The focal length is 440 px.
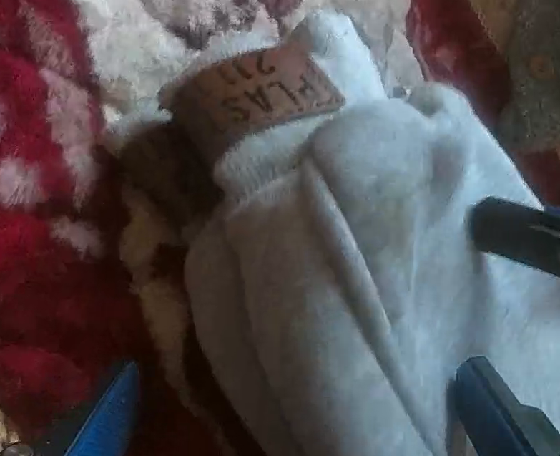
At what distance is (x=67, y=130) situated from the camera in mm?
136

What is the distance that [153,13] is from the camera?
158 mm

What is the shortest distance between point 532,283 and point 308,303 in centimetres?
9.0

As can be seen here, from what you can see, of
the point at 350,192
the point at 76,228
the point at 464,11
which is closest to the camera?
the point at 350,192

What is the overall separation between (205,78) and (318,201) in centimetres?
5.5

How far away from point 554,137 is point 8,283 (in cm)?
44.6

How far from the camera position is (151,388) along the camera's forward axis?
112 mm

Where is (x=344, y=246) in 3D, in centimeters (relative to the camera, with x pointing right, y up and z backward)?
(1.5, -0.4, -10.0)

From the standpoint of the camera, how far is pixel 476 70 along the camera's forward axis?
38.6 cm

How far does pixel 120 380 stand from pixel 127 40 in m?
0.124

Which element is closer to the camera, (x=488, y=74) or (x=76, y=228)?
(x=76, y=228)

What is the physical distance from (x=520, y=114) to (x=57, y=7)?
0.397 m

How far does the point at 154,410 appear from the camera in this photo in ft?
0.357

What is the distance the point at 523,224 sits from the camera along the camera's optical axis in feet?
0.394

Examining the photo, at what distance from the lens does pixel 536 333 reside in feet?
0.428

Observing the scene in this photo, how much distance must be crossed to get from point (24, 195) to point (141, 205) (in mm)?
41

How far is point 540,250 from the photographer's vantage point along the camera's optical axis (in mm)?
115

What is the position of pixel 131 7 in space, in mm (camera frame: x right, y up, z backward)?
(-59, 86, -149)

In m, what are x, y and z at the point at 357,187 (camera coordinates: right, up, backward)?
(0.019, 0.010, -0.107)

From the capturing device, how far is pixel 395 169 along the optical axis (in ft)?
0.367

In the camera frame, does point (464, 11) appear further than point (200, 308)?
Yes

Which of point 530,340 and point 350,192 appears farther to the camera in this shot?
point 530,340

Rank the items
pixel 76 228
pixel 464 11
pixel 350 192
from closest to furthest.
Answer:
pixel 350 192, pixel 76 228, pixel 464 11
